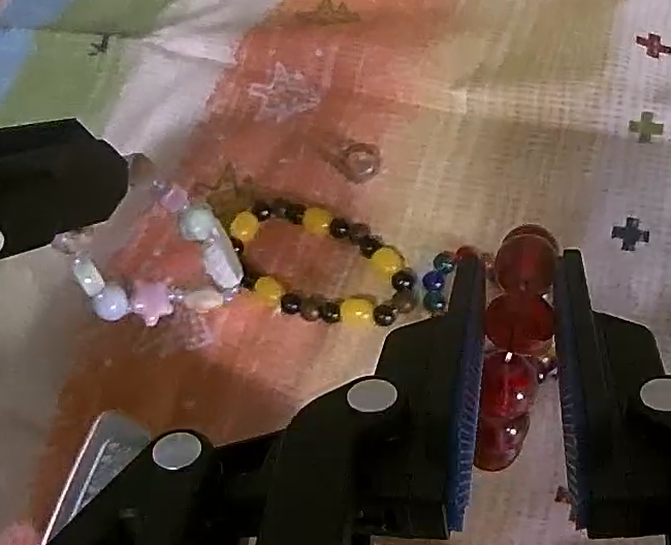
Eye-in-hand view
**Question:** Give me the range from the camera to the point at (366, 339).
A: 0.27 m
B: 0.15 m
**Answer:** A

**Question:** Camera distance of the point at (397, 124)?
A: 0.31 m
B: 0.19 m
**Answer:** A

**Question:** Please compare the point at (119, 417) and the point at (434, 152) and say which is nearer to the camera.
A: the point at (119, 417)
B: the point at (434, 152)
**Answer:** A

**Question:** So how far is the point at (119, 417) from the point at (69, 17)?
A: 0.33 m
B: 0.09 m
C: 0.17 m
**Answer:** A

**Question:** Is distance camera to the point at (120, 93) smaller than 0.84 m?
A: Yes
B: No
**Answer:** A

**Question:** distance from camera to the point at (69, 17)?
A: 0.22 m
B: 0.42 m
C: 0.80 m
D: 0.12 m
**Answer:** B

**Question:** Could you tell me how far apart the point at (120, 93) and the point at (366, 339) really are?
A: 0.10 m
B: 0.05 m
C: 0.22 m
D: 0.46 m
**Answer:** C

